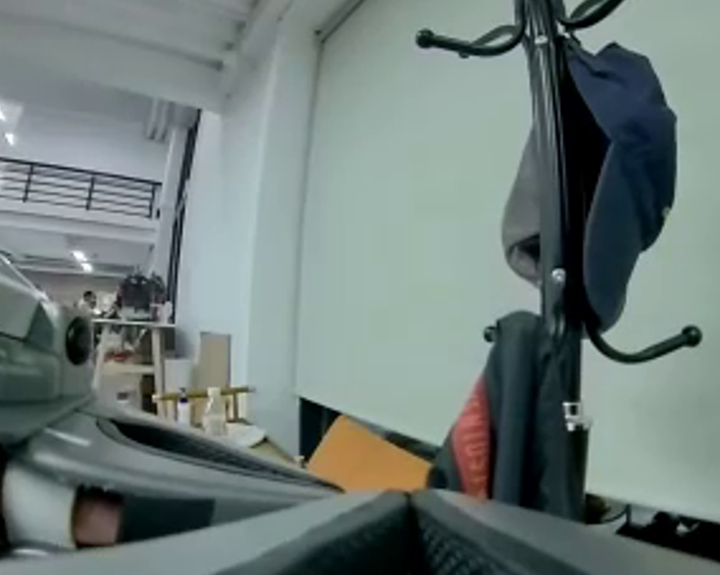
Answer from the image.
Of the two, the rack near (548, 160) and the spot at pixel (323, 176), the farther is the spot at pixel (323, 176).
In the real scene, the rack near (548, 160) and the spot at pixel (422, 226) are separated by 74.7 cm, point to point.
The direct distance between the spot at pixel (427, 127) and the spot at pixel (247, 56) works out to 179.7 cm.
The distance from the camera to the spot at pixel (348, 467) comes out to 79.5 cm.
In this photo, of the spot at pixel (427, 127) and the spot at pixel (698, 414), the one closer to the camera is the spot at pixel (698, 414).
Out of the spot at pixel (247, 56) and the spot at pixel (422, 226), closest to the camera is the spot at pixel (422, 226).
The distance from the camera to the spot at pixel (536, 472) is 17.9 cm.
